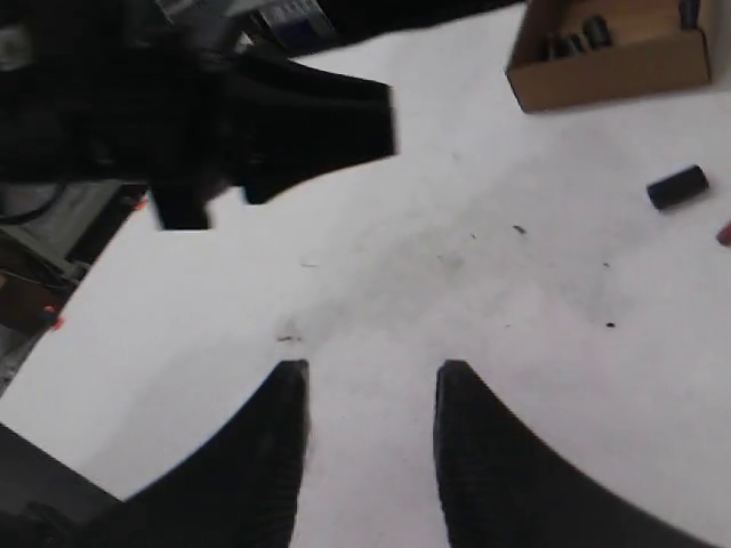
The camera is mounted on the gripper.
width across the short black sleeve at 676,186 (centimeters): 2.0
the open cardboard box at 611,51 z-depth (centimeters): 45.0
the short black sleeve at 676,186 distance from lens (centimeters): 38.6
